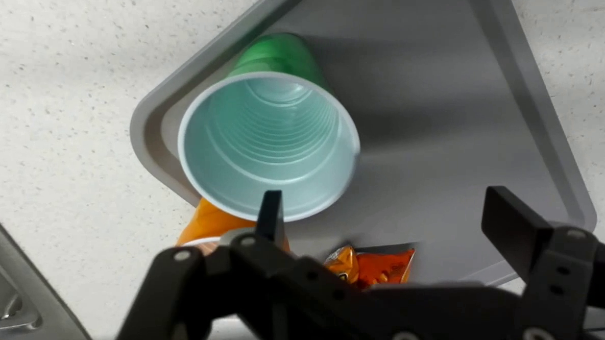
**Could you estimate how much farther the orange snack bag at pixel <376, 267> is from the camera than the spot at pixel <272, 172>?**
Approx. 147 mm.

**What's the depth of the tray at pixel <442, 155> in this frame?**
Approx. 339 mm.

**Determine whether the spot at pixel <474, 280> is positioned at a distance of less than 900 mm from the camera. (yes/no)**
Yes.

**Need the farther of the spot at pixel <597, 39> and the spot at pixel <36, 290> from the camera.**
The spot at pixel <36, 290>.

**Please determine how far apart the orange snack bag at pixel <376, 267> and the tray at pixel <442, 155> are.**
Approx. 134 mm.

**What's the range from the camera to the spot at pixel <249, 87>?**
Approx. 281 mm.

